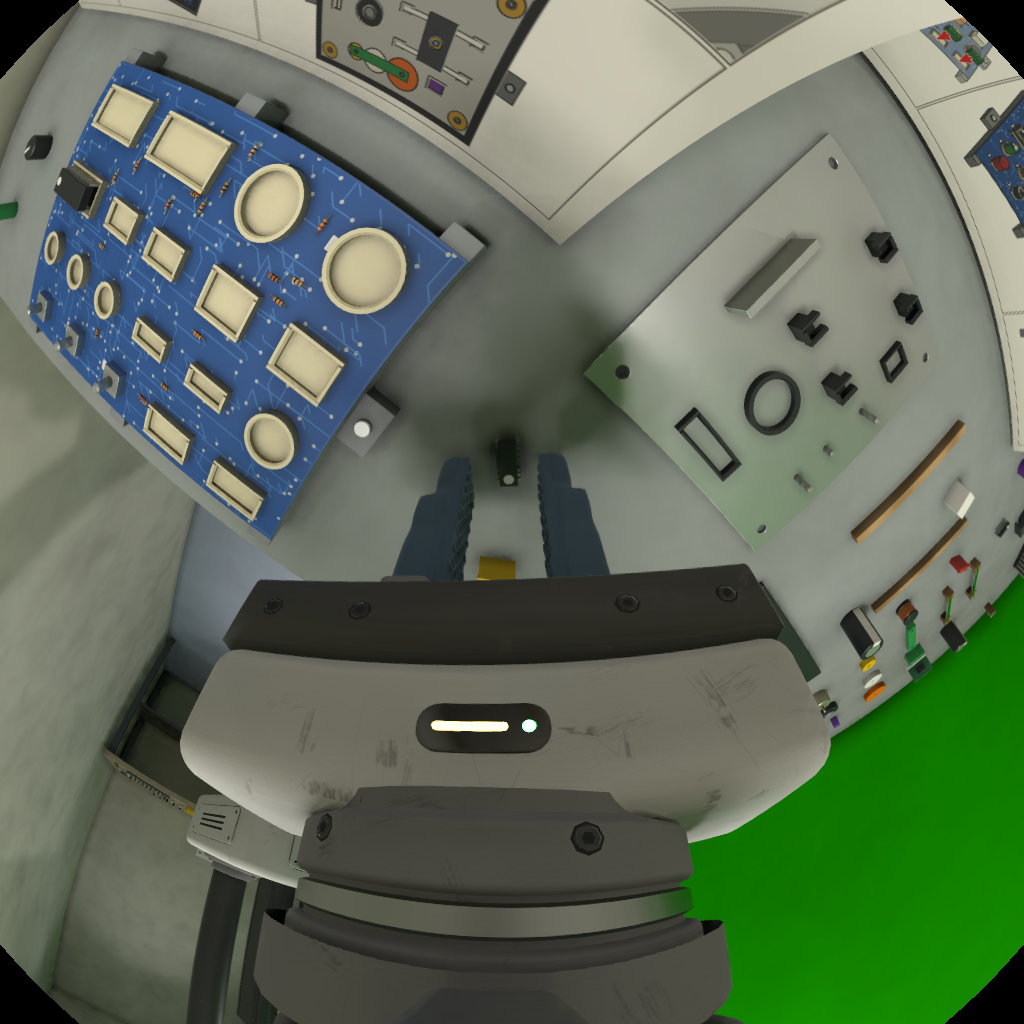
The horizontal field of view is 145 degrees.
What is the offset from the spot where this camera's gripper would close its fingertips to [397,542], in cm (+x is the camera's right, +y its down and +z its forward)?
(-5.8, 3.1, 4.5)

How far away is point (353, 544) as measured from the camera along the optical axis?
209mm

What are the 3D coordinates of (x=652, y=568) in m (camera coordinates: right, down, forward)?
(0.080, 0.032, 0.218)

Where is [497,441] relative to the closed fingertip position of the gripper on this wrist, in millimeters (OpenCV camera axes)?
(-3, -15, 6)

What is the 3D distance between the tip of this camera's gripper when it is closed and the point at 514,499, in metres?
0.031

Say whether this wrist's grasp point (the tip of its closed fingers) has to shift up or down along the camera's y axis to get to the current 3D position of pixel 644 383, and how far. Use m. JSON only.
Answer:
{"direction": "up", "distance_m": 0.040}

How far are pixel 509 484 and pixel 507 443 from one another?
0.062 feet

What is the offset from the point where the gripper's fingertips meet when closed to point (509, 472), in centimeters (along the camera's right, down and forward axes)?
(0.2, -0.2, 1.0)

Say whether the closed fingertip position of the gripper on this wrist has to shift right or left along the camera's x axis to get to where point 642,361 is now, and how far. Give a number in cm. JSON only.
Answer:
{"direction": "right", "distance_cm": 5.6}

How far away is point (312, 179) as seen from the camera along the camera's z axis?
0.312 feet

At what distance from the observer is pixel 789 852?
14.20 inches

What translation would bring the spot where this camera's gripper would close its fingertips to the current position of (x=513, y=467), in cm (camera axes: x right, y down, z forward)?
(0.3, -0.5, 0.8)

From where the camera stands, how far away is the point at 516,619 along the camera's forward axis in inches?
2.73

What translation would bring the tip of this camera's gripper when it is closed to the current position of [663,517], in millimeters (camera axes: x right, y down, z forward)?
(81, 17, 36)

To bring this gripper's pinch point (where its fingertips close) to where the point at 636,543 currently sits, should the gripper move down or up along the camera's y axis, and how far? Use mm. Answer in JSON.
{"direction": "down", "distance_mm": 31}

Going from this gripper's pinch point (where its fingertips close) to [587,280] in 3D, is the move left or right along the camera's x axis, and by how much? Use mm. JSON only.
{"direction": "right", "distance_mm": 32}

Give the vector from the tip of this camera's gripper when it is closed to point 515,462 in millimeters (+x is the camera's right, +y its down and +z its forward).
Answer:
(4, -6, 7)

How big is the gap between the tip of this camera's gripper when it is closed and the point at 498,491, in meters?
0.028
